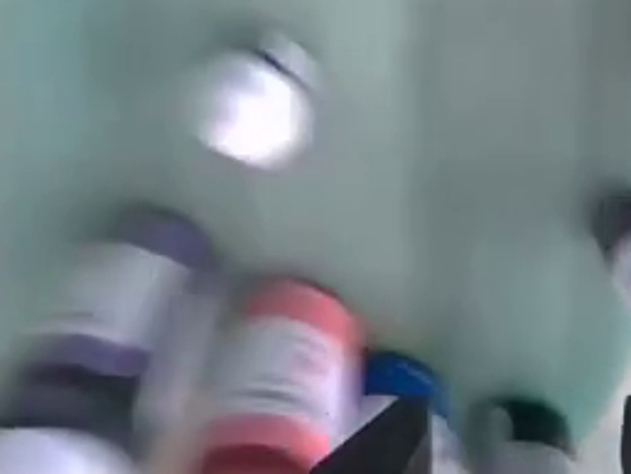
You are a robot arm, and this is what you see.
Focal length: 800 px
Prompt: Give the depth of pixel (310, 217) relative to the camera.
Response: about 21.9 cm

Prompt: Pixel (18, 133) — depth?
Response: about 21.6 cm

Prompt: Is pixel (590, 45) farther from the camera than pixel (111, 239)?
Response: nope

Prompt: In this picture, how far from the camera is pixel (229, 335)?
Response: about 21.3 cm

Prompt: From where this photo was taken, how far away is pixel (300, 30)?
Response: about 19.5 cm

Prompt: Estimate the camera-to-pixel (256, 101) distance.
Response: about 18.8 cm

